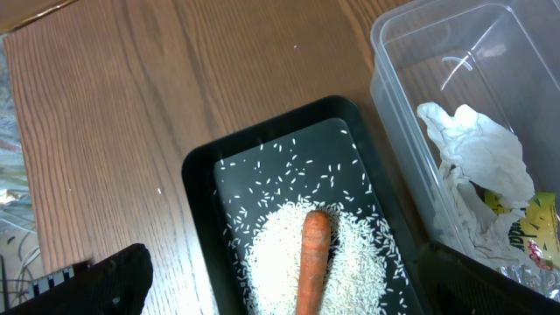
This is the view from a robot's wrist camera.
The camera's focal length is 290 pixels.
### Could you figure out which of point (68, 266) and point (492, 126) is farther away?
point (68, 266)

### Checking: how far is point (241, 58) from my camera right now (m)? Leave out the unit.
0.342

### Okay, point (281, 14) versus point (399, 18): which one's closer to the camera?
point (399, 18)

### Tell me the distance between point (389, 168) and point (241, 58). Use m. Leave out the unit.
0.213

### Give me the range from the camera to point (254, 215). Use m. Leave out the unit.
0.306

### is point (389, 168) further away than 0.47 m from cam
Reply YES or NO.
NO

